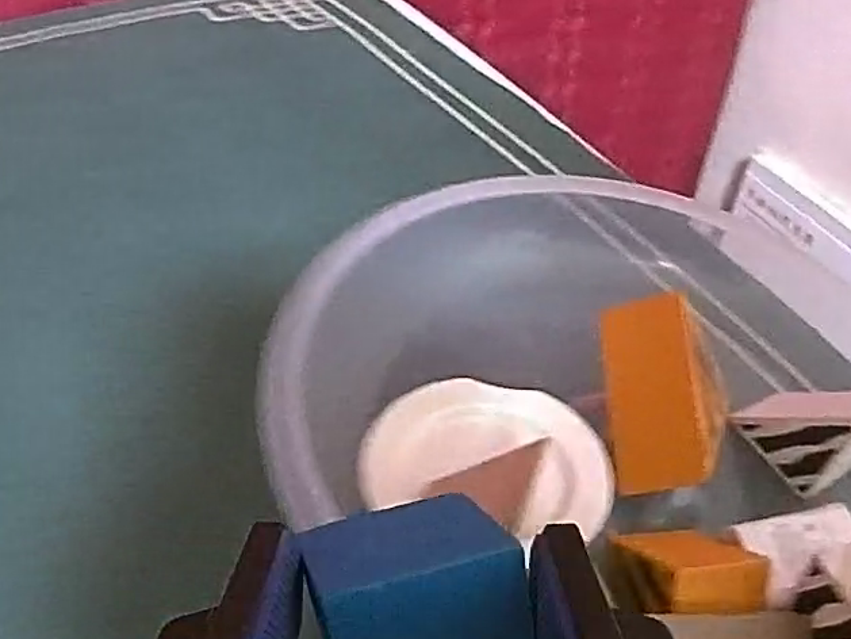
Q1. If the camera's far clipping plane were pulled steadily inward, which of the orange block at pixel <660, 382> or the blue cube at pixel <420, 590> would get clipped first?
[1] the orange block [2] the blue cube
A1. 1

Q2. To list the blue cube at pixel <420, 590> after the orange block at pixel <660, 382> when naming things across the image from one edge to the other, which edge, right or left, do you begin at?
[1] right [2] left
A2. 1

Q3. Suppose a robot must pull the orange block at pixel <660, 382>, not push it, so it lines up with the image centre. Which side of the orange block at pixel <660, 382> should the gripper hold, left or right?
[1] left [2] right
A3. 1

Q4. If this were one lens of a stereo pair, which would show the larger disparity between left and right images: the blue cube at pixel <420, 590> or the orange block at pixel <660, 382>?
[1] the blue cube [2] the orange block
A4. 1

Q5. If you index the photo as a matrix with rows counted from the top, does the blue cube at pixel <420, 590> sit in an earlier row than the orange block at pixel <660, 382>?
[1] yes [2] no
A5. 2

